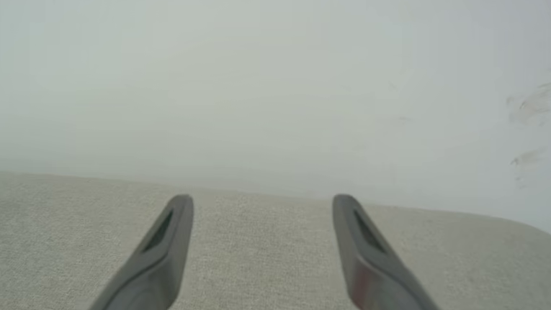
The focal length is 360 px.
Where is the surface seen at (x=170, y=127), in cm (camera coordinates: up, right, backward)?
(5.1, -19.5, -65.0)

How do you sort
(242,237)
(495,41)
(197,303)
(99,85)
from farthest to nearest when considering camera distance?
1. (99,85)
2. (495,41)
3. (242,237)
4. (197,303)

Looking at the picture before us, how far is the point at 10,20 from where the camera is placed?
609 millimetres

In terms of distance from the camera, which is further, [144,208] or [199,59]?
[199,59]

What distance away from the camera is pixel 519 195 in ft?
2.035

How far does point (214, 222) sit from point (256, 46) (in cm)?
30.6

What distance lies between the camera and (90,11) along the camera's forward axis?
0.586 meters

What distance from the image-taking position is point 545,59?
533 millimetres

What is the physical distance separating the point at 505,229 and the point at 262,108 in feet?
1.302

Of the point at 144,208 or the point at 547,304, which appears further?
the point at 144,208

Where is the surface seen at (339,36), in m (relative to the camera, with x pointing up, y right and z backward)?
(0.180, 0.096, -0.558)

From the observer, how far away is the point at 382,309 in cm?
7.3

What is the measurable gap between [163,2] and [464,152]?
1.794ft

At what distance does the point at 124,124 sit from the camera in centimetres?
65.8

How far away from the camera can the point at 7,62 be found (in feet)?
2.107

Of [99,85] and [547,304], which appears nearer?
[547,304]

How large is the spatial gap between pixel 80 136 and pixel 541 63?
79.3cm

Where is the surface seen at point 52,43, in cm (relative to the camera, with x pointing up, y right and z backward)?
(19.8, -39.4, -61.6)

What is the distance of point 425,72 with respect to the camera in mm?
562

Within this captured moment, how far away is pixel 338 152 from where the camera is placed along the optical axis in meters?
0.631

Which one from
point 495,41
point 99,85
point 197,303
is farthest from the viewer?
point 99,85

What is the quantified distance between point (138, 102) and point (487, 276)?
586 mm

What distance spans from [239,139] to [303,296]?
381mm
